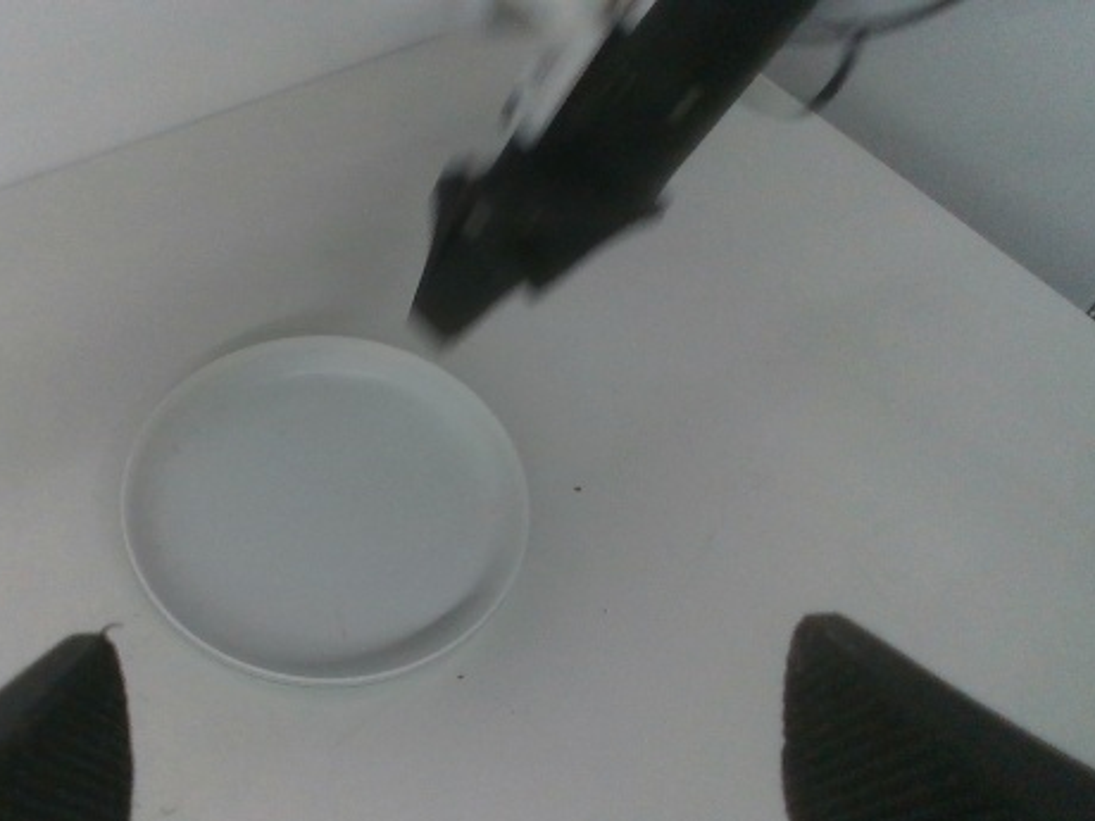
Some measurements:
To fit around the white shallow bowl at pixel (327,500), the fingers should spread 19.6 cm.
